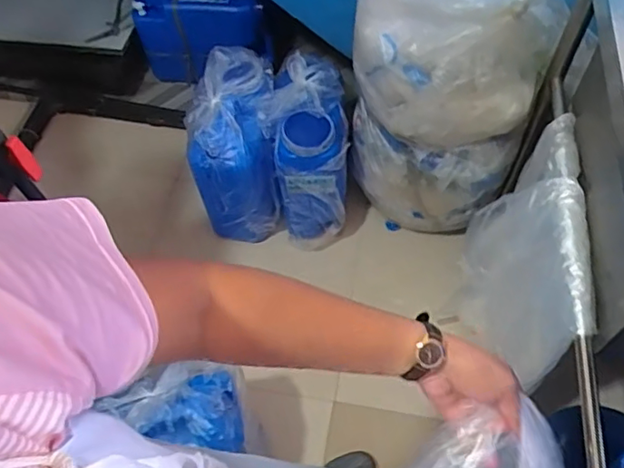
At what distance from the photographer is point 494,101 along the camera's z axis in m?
1.132

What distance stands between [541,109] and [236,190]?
75.5cm

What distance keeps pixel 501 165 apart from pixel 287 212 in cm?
57.2

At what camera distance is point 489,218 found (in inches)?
48.01

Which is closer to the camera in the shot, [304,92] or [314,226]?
[304,92]

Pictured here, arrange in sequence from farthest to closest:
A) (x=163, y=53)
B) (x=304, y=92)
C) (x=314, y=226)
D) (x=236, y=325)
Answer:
(x=163, y=53)
(x=314, y=226)
(x=304, y=92)
(x=236, y=325)

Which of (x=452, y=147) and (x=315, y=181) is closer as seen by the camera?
(x=452, y=147)

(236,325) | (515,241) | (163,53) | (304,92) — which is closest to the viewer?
(236,325)

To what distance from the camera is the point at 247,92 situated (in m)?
1.448

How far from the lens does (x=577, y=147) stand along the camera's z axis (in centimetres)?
110.5

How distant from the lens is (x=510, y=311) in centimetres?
113.4

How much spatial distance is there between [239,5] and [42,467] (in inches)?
70.96

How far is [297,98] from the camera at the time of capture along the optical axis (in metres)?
1.397

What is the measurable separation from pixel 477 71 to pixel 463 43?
0.065 metres

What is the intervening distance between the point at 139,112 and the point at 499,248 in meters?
1.370

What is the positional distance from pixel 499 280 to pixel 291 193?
56.7 cm

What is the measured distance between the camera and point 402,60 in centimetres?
111.3

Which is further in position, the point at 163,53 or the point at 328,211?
the point at 163,53

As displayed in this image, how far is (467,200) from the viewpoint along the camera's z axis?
1.382m

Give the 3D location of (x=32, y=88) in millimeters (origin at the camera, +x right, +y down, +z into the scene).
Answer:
(-1039, -541, 2094)

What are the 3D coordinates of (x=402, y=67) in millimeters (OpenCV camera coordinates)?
(181, -333, 1130)

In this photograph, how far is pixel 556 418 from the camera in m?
1.050

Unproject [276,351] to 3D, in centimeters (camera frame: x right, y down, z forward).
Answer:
(-3.0, 9.8, 47.0)
